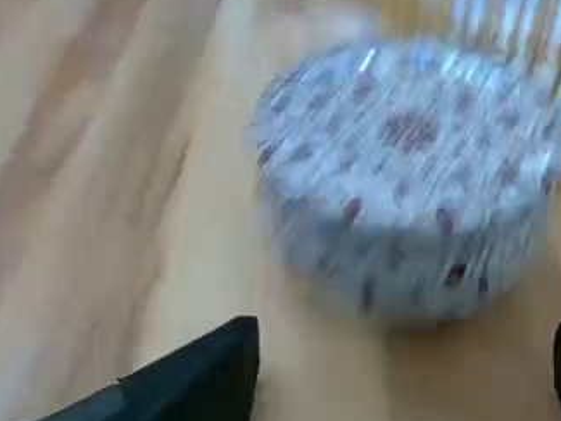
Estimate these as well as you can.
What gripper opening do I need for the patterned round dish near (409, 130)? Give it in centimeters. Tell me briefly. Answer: About 5.7 cm.
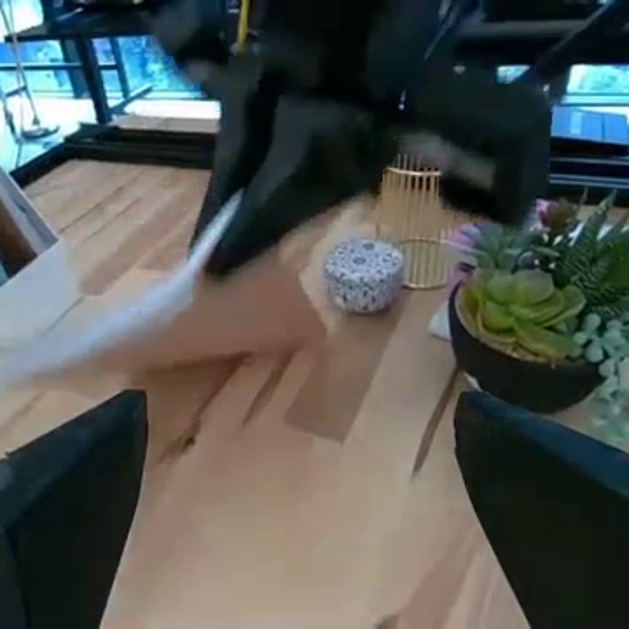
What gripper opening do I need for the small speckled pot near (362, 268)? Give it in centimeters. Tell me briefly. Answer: About 6.1 cm.
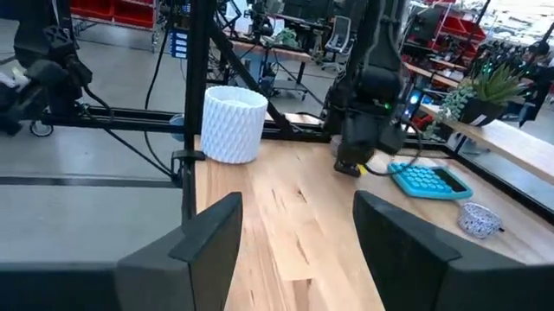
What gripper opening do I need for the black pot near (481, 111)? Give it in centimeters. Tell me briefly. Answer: About 7.1 cm.
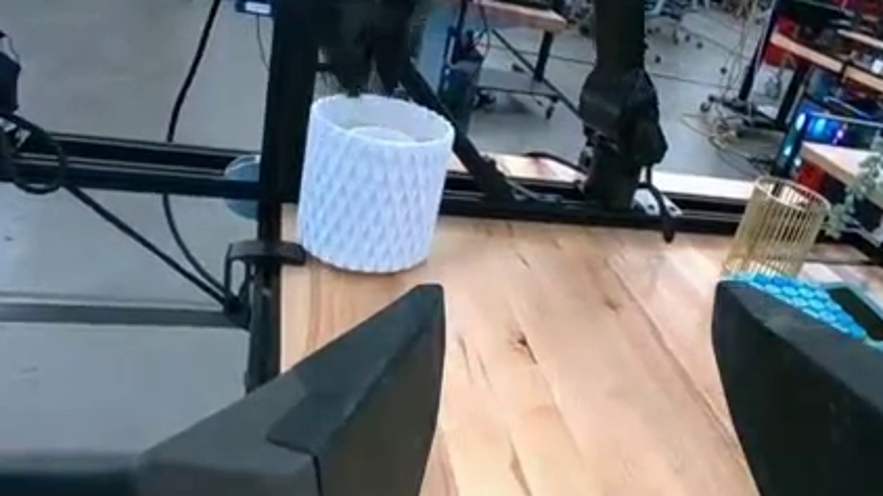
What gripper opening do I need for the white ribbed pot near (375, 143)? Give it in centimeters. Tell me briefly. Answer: About 11.0 cm.
